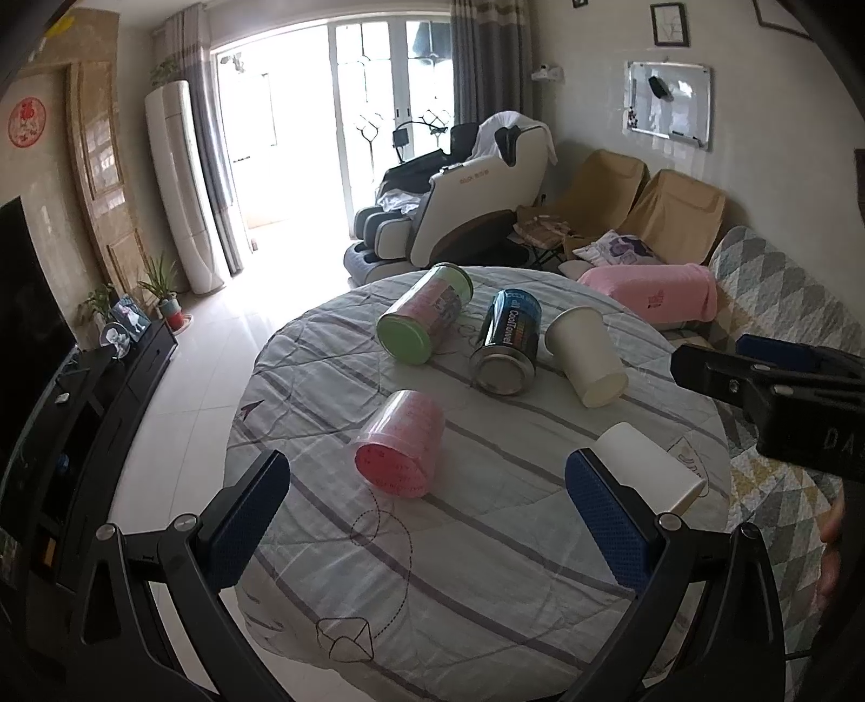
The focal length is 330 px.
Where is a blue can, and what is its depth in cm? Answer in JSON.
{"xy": [506, 354], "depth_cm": 29.1}
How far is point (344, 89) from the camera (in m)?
1.97
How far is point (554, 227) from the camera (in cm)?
166.7
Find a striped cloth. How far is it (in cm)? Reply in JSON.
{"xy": [479, 588], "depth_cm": 18.2}
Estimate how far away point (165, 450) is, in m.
1.06
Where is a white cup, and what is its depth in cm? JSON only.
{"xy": [578, 339], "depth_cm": 30.2}
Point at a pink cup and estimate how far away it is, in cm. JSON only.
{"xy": [394, 452], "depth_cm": 21.3}
